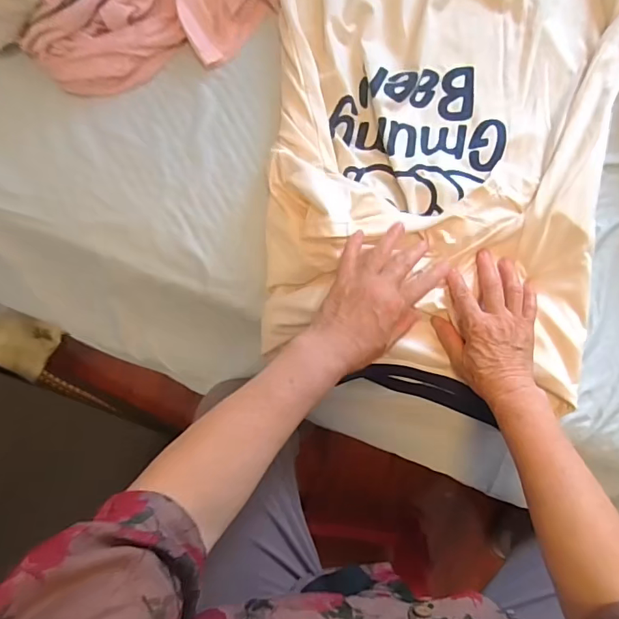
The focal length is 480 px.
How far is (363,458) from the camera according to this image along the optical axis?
0.988 meters

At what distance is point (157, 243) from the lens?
1.848ft

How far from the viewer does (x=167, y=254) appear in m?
0.563

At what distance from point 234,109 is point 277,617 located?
1.618ft

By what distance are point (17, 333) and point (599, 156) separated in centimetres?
99.1

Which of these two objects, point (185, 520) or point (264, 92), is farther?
point (264, 92)

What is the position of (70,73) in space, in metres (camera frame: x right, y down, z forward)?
(-0.232, -0.234, 0.557)

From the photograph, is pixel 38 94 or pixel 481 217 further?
pixel 38 94

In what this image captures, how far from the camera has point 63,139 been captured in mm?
572

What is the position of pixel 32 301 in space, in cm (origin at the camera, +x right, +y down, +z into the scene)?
(-33.4, -0.4, 66.7)

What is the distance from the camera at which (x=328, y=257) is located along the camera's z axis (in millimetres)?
504

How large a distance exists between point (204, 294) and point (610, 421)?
493mm

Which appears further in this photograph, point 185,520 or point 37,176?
point 37,176

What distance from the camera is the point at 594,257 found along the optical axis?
50.9 centimetres

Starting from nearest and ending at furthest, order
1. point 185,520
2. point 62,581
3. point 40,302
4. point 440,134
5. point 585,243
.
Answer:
point 62,581, point 185,520, point 585,243, point 440,134, point 40,302

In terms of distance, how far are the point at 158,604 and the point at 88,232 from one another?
1.378ft

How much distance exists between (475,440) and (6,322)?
2.794 ft

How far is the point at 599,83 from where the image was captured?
499 millimetres

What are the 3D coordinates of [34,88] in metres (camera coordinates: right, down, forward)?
(-0.274, -0.223, 0.571)

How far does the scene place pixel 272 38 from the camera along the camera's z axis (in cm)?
56.0

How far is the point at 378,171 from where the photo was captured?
1.735ft

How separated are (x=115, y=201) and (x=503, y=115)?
0.438 m

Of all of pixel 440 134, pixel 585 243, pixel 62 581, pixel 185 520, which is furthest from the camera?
pixel 440 134
